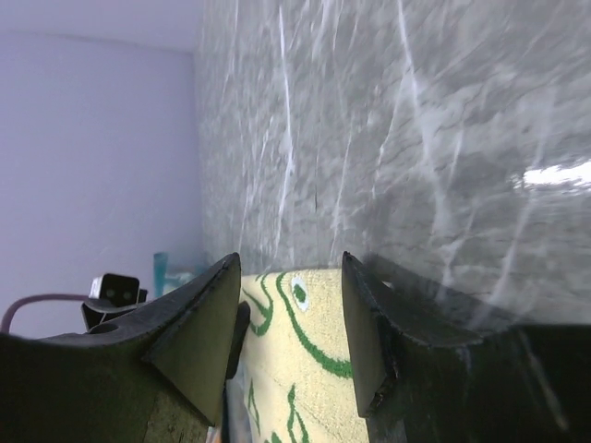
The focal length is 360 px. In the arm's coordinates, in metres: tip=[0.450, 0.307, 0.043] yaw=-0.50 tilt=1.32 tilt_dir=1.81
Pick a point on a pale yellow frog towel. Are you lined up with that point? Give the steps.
Pale yellow frog towel: at (298, 389)
Going straight down, the gripper lands at: (350, 260)
Error right in the image ≈ -0.049 m
Error up in the image ≈ -0.085 m
Image right, in the arm's axes = (cos(yaw), sin(yaw)) = (cos(-0.50), sin(-0.50)) = (0.878, -0.479)
Image up, in the arm's axes = (-sin(yaw), cos(yaw)) = (0.479, 0.878)
Move = error right · image right + error up · image up = -0.049 · (0.878, -0.479) + (-0.085) · (0.479, 0.878) = (-0.084, -0.051) m
Goal = tip + move = (0.450, 0.307) + (-0.084, -0.051) = (0.366, 0.256) m
Distance to move = √((-0.084)² + (-0.051)²) = 0.098 m
Lined up (within 0.02 m)? 0.098 ≥ 0.02, so no
